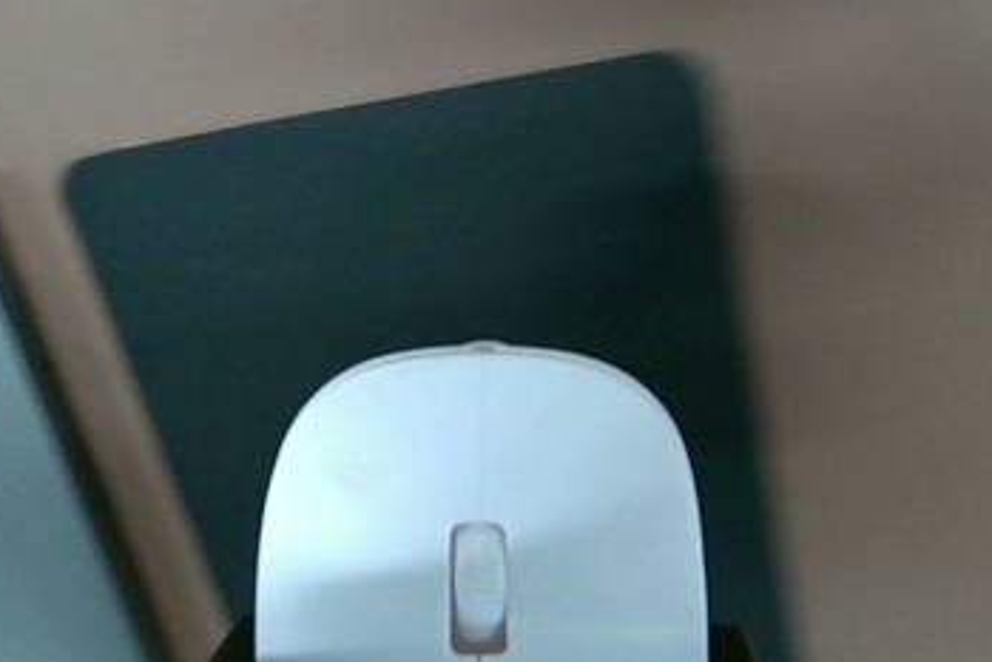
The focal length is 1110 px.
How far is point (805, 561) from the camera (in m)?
0.29
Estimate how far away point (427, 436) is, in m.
0.14
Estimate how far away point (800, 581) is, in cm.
29.3
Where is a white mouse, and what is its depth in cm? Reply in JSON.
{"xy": [481, 575], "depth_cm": 14.2}
